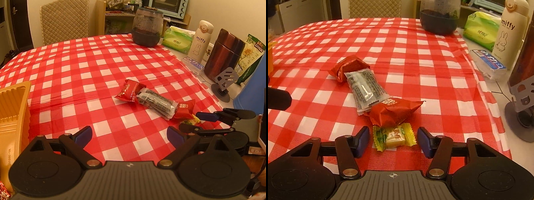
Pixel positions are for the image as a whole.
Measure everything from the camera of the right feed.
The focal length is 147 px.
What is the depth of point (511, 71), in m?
0.278
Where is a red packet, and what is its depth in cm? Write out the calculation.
Location: (348, 68)
Edges: (333, 76), (362, 60)
Apparent span = sqrt((362 - 333)^2 + (76 - 60)^2) = 33 px
Actual span ≈ 5.5 cm
Depth = focal length * actual span / apparent span = 147 * 5.5 / 33 = 24.5 cm
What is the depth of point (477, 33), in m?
0.373
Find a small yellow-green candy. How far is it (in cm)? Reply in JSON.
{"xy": [393, 137], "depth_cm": 15.4}
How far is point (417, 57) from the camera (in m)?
0.295
